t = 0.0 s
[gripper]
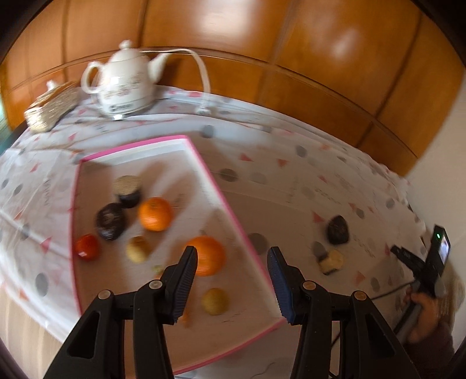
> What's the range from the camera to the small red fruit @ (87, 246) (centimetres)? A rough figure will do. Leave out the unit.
14
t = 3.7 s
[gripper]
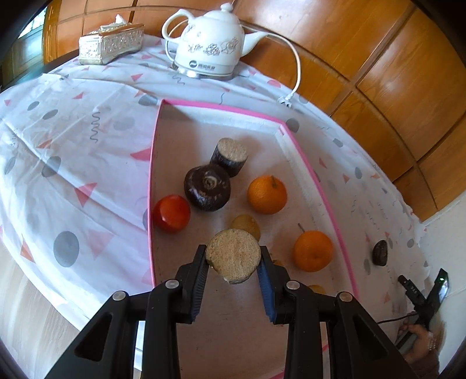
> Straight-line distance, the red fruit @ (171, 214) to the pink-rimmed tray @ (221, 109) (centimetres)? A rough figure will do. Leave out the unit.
17
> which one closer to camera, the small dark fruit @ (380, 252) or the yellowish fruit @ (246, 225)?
yellowish fruit
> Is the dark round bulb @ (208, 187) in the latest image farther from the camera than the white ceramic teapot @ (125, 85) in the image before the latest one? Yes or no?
No
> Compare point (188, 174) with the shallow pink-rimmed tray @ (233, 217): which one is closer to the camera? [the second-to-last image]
shallow pink-rimmed tray @ (233, 217)
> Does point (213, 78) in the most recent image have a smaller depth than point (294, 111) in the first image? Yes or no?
Yes
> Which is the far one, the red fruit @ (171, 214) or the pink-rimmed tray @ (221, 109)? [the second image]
pink-rimmed tray
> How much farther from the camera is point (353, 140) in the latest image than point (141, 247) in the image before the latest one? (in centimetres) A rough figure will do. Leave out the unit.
26
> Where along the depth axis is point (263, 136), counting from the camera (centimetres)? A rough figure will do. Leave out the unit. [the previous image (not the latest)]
37
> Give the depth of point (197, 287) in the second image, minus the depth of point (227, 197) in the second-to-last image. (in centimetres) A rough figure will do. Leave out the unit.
-17
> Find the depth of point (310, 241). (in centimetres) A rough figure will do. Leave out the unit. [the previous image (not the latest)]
25
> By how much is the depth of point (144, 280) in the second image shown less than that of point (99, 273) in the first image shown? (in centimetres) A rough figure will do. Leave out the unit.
3
